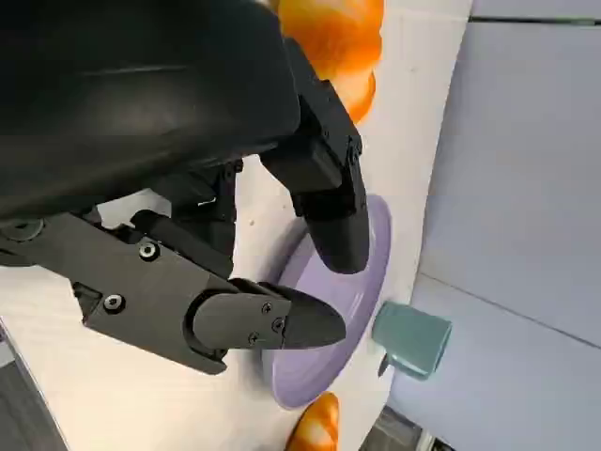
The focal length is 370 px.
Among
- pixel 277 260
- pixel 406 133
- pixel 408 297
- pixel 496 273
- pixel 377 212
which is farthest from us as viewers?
pixel 408 297

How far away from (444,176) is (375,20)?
405 mm

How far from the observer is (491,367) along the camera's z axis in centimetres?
63.3

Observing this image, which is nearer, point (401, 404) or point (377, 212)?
point (377, 212)

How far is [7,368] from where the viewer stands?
840 mm

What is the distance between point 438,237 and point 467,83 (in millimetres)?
241

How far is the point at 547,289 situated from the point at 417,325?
7.76 inches

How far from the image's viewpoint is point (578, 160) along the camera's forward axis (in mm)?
445

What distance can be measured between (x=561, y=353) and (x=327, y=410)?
378mm

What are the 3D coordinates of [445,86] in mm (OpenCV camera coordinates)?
(184, -185, 484)

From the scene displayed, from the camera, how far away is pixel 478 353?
2.107ft

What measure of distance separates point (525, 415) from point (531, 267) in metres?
0.286

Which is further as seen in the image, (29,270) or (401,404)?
(401,404)

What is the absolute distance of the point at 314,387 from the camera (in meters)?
0.362

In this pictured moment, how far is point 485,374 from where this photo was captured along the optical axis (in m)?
0.647

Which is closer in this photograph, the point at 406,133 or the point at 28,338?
the point at 28,338

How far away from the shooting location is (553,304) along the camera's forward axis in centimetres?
52.6

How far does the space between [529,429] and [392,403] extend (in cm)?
29.6

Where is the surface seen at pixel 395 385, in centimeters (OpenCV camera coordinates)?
(20.0, 35.4, 81.9)

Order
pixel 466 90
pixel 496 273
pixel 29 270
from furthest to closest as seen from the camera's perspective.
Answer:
pixel 496 273 > pixel 466 90 > pixel 29 270

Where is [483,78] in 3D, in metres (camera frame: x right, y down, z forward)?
(0.233, -0.196, 0.482)

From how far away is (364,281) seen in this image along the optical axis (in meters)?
0.409

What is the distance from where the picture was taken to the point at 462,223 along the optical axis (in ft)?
1.882
